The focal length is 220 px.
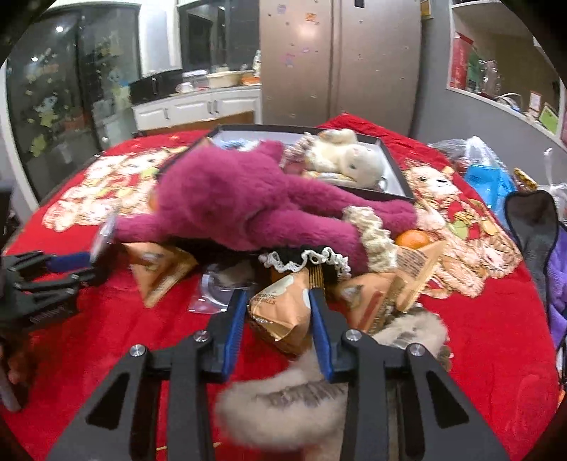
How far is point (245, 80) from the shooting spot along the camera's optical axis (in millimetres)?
1449

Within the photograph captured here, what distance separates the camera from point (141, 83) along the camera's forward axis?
4.294 ft

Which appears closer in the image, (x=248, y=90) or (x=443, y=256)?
(x=443, y=256)

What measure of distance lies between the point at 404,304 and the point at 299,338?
79 mm

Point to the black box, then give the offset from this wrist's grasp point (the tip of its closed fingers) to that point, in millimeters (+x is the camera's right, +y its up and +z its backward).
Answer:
[396, 177], offset (157, 116, -121)

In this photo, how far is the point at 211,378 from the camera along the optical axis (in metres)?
0.063

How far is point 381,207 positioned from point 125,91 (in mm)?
2468

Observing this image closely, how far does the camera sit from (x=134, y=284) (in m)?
0.163

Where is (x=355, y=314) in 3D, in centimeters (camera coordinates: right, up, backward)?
(5.1, -5.0, -12.9)

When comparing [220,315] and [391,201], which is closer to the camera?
[220,315]

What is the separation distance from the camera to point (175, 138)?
0.464 meters

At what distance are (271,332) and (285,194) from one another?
8.2 centimetres

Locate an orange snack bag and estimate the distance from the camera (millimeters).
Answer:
[279,312], 101 millimeters

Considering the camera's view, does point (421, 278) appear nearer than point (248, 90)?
Yes

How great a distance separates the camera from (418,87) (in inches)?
33.66

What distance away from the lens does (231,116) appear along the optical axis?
23.08 inches

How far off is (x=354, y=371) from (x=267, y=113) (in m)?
1.320

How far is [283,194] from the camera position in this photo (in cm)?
13.4

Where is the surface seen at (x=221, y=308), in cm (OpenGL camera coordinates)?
(-4.1, -5.2, -15.1)
